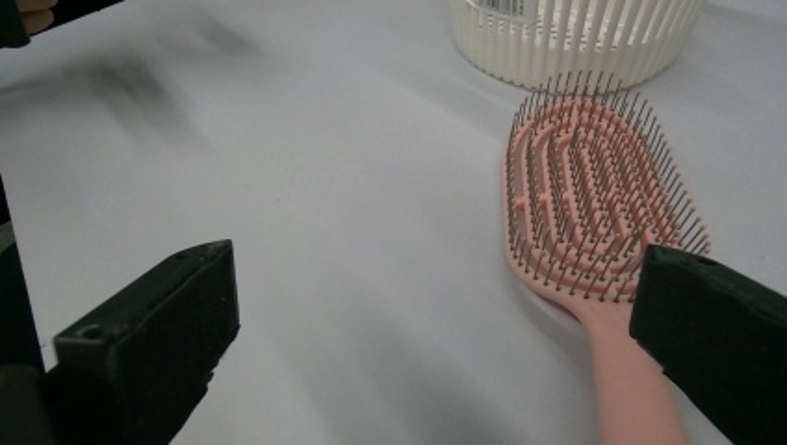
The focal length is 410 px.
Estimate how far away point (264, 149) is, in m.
0.26
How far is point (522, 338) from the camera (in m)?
0.16
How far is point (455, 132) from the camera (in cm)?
23.9
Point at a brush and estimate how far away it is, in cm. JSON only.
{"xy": [594, 195], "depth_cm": 17.8}
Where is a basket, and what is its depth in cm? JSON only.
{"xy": [574, 36], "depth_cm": 20.9}
